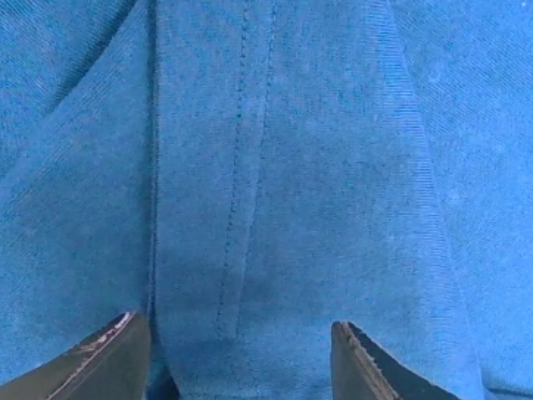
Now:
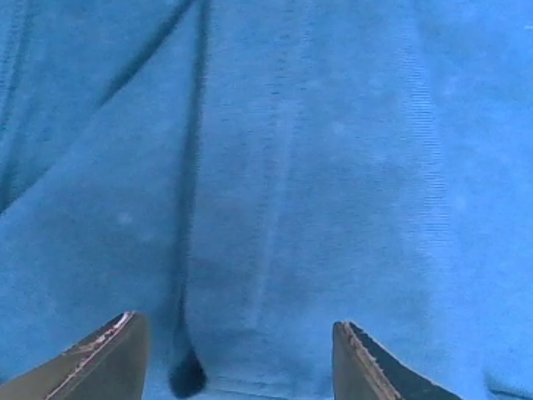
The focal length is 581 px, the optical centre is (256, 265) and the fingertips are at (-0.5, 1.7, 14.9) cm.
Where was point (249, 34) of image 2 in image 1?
[204, 28]
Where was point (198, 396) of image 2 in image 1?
out of view
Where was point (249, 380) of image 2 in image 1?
[227, 393]
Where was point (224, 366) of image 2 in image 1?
[200, 381]
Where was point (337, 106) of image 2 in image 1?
[309, 102]
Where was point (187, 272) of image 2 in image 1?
[156, 284]
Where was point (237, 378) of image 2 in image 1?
[214, 392]
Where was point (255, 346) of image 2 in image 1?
[234, 357]
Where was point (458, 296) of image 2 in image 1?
[453, 297]
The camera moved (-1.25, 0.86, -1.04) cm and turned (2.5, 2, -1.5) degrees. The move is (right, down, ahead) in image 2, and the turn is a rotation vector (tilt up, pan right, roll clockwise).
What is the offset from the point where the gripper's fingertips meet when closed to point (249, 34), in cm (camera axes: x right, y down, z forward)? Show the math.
In image 1: (204, 28)
Lens distortion: small
Corrected for the turn = (204, 28) rotated by (-2.5, -2, 1.5) degrees = (190, 55)
Parallax in x = 190 - 249 = -59 px
Pixels from centre = 190 - 256 = -66 px
Depth = (focal length × move right - pixels from centre × move ahead) / parallax = (581 × (-1.25) - (-66) × (-1.04)) / (-59) = (-726.25 - 68.64) / (-59) = -794.89 / (-59) = 13.5 cm
Right of the camera = (x - centre x) × depth / focal length = (249 - 256) × 13.5 / 581 = -0.2 cm
Down from the camera = (y - centre y) × depth / focal length = (34 - 265) × 13.5 / 581 = -5.4 cm
From the fingertips = (right, down, depth) - fingertips = (-0.2, -5.4, 13.5) - (-0.5, 1.7, 14.9) = (0.3, -7.1, -1.4) cm
Between the fingers? no
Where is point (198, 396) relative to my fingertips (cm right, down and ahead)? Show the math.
In image 1: out of view, so can't triangulate
Depth ≈ 16.6 cm
Right of the camera = (x - centre x) × depth / focal length = (198 - 256) × 16.6 / 581 = -1.7 cm
Down from the camera = (y - centre y) × depth / focal length = (396 - 265) × 16.6 / 581 = 3.7 cm
From the fingertips = (right, down, depth) - fingertips = (-1.7, 3.7, 16.6) - (-0.5, 1.7, 14.9) = (-1.2, 2.0, 1.7) cm
Between the fingers? no
